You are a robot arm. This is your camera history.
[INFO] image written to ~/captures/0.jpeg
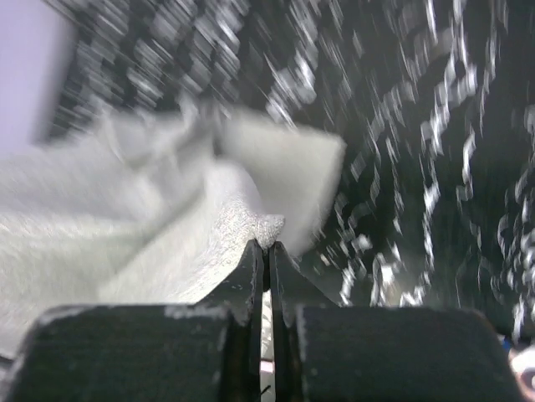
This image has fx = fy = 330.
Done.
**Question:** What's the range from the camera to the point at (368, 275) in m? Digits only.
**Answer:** 0.416

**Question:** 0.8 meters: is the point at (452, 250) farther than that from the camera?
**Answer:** no

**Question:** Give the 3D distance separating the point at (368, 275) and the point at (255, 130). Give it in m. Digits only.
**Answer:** 0.261

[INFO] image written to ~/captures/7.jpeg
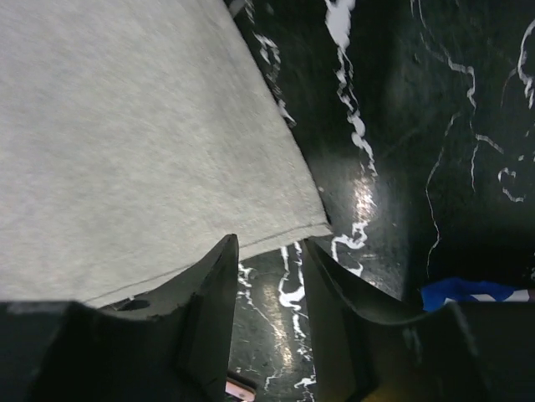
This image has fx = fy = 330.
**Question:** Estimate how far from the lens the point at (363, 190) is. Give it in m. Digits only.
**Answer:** 0.193

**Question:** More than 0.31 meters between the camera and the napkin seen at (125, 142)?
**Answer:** no

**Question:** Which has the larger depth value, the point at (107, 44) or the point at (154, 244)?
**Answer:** point at (154, 244)

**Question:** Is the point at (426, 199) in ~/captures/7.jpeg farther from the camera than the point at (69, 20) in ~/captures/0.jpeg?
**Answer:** no

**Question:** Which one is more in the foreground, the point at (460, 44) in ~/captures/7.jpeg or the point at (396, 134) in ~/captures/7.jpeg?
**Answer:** point at (460, 44) in ~/captures/7.jpeg

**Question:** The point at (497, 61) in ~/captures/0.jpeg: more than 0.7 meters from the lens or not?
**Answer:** no

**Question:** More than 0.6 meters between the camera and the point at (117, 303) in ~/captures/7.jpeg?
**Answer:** no

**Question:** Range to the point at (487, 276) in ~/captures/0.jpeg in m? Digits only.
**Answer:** 0.376

